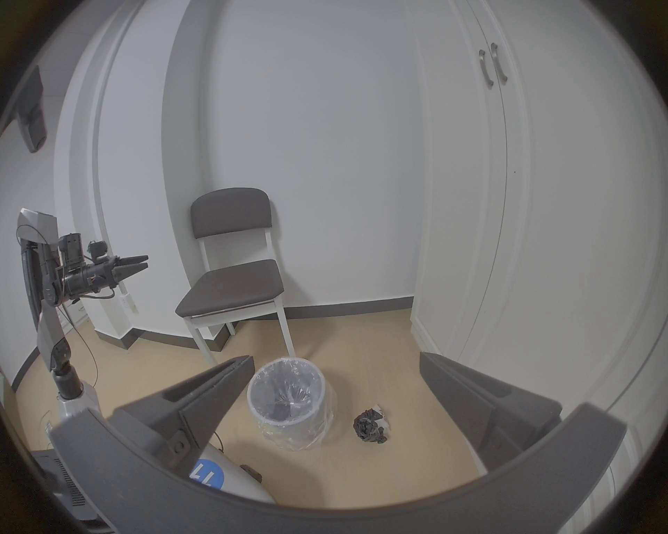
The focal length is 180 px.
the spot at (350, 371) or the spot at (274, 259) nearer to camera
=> The spot at (350, 371).
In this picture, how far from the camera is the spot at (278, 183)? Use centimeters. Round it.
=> 81 centimeters.
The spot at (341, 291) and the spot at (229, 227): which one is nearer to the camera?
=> The spot at (229, 227).
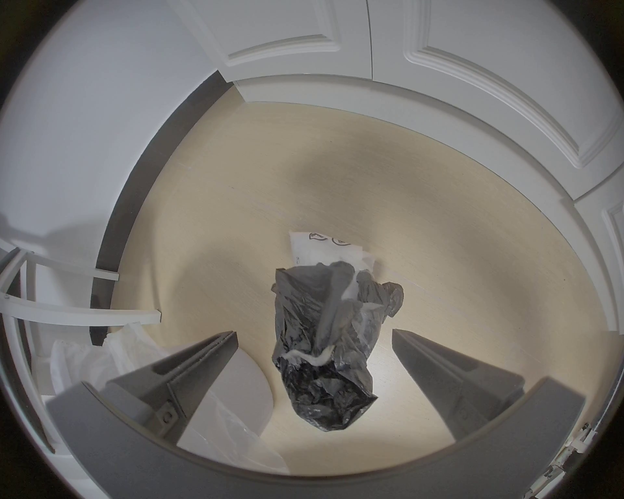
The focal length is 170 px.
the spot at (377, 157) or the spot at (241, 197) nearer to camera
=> The spot at (377, 157).
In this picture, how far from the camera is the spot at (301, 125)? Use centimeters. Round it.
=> 31 centimeters.
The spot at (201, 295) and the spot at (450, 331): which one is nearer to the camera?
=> The spot at (450, 331).
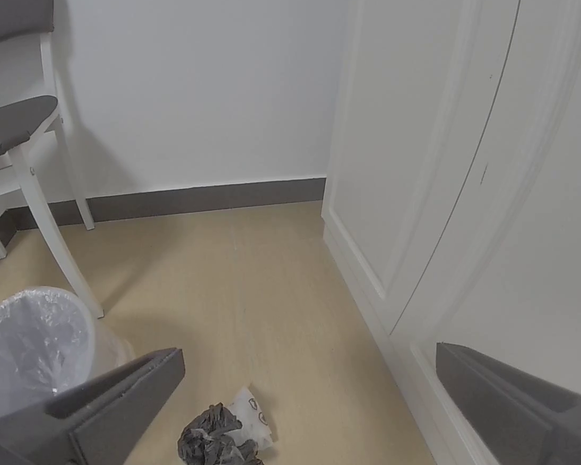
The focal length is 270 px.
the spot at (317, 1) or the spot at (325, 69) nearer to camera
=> The spot at (317, 1).
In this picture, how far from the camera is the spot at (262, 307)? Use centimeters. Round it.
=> 64 centimeters.
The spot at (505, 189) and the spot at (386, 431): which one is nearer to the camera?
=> The spot at (505, 189).
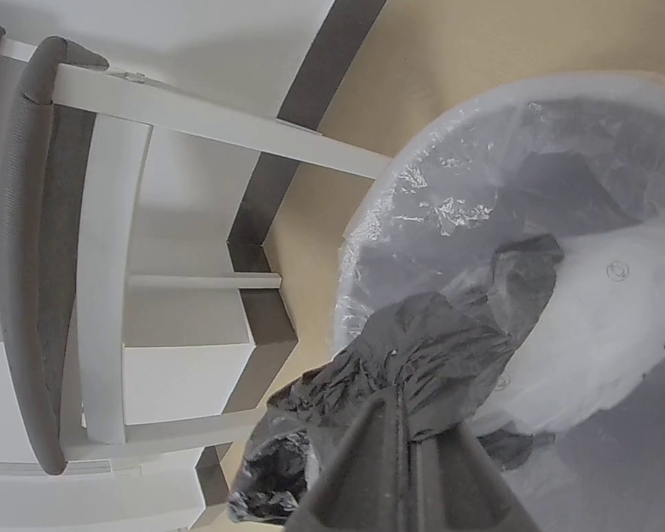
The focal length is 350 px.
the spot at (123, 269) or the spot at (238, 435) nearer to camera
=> The spot at (123, 269).
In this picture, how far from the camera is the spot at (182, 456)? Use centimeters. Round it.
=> 105 centimeters.
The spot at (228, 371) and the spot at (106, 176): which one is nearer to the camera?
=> The spot at (106, 176).
